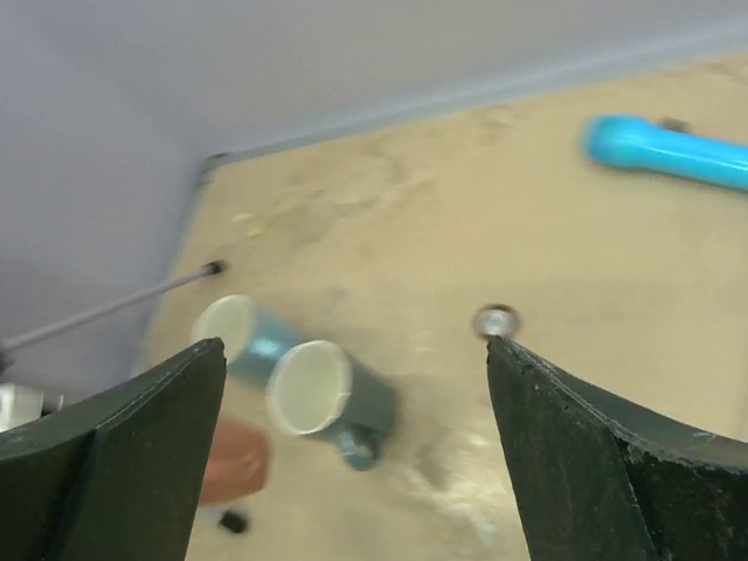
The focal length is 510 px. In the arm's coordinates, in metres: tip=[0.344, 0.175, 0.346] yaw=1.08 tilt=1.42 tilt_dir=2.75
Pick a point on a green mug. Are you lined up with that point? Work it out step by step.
Green mug: pixel (329, 397)
Where the gripper would land, going straight down: (591, 522)
Gap right in the picture ≈ -0.172 m
Gap up in the picture ≈ 0.102 m
Picture right, in the arm's axes = (cos(yaw), sin(yaw)) = (cos(1.08), sin(1.08)) = (0.471, 0.882)
Picture up, in the arm's axes = (-sin(yaw), cos(yaw)) = (-0.882, 0.471)
Move = gap right × picture right + gap up × picture up = -0.172 × (0.471, 0.882) + 0.102 × (-0.882, 0.471) = (-0.171, -0.104) m
Goal = tip + move = (0.344, 0.175) + (-0.171, -0.104) = (0.173, 0.071) m
Distance to move = √((-0.171)² + (-0.104)²) = 0.200 m
Lined up (within 0.02 m)? 0.200 ≥ 0.02, so no
